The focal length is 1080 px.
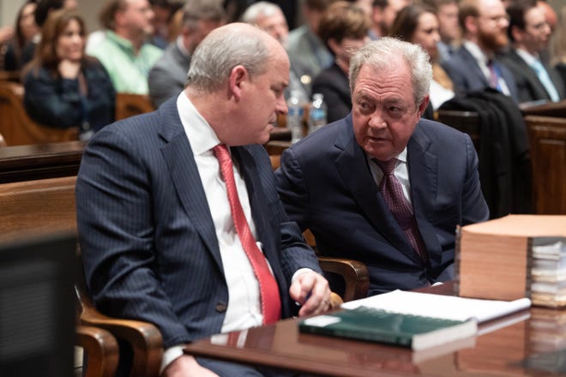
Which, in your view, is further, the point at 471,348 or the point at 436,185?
the point at 436,185

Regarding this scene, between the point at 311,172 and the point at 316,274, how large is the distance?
0.54m

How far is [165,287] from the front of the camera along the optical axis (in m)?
2.46

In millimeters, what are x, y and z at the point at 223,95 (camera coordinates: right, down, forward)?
(-141, -219, 2547)

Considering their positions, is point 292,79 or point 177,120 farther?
point 292,79

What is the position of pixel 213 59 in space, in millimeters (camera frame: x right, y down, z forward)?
(-162, -303, 2535)

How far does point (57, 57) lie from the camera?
7191 millimetres

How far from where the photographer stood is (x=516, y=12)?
342 inches

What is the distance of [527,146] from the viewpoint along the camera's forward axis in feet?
18.4

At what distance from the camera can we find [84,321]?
93.2 inches

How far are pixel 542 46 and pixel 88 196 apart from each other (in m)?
6.77

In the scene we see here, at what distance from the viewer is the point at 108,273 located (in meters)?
2.40

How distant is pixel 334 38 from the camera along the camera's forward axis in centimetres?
646

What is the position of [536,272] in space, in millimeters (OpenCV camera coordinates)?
(543, 181, 2312)

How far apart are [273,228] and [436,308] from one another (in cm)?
61

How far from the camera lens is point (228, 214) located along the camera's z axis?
2.56 meters

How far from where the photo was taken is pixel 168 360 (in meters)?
2.35

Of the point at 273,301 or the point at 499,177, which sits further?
the point at 499,177

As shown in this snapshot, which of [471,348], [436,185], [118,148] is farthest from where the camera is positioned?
[436,185]

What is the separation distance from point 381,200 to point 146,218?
0.81 meters

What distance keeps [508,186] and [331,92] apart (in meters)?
1.13

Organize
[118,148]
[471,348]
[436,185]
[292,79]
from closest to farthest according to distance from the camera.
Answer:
[471,348]
[118,148]
[436,185]
[292,79]

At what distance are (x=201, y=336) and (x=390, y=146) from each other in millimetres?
852
